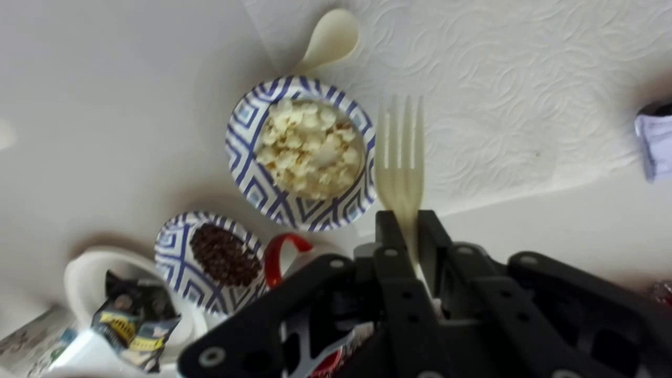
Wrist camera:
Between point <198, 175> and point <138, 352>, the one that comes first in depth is point <198, 175>.
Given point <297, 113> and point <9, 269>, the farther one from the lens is point <9, 269>.
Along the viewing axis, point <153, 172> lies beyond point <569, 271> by 0.327 metres.
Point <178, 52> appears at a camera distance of 0.366 metres.
